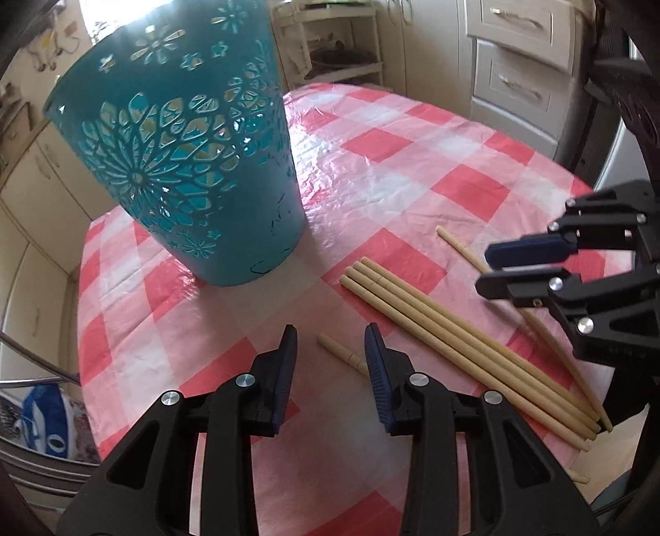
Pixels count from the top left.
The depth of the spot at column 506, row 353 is 103 mm.
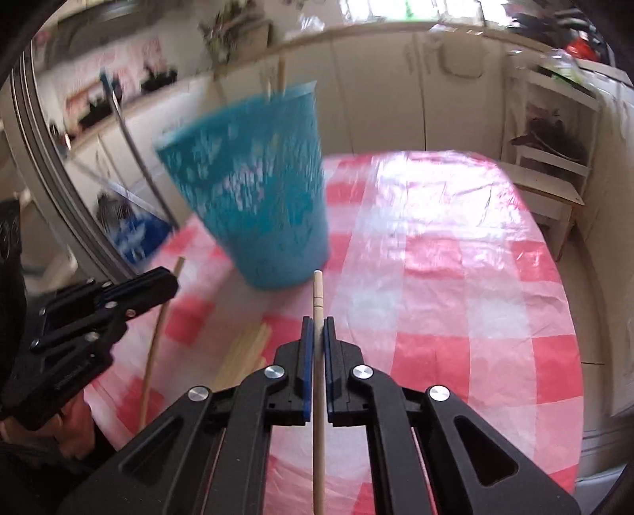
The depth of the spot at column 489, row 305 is 163 mm.
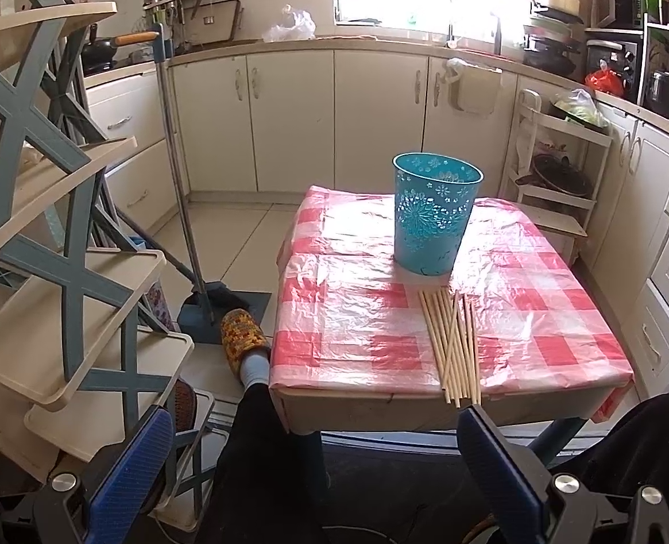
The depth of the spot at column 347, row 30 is 1614 mm.
